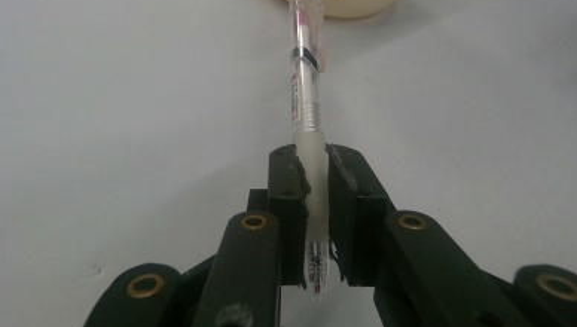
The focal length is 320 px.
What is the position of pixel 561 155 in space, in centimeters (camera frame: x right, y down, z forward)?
(14.4, -0.4, 17.3)

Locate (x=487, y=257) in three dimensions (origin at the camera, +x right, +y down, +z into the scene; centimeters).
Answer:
(8.1, 3.9, 13.3)

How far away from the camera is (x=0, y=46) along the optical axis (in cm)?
16.4

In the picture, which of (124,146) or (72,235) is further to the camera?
(124,146)

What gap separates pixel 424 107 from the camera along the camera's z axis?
0.587 ft

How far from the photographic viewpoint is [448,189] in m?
0.15

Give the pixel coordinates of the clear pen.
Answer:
(305, 85)

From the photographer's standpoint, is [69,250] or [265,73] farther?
[265,73]

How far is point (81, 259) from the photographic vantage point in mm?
112

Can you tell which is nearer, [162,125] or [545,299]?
[545,299]

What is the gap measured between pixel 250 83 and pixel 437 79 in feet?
0.37

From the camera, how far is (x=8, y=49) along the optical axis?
164mm

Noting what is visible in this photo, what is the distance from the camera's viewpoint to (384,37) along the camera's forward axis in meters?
0.21

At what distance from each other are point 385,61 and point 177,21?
0.13 meters

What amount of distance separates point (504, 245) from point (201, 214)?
127mm

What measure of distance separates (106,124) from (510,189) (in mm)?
192

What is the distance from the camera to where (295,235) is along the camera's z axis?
78mm

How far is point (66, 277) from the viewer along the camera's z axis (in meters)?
0.11
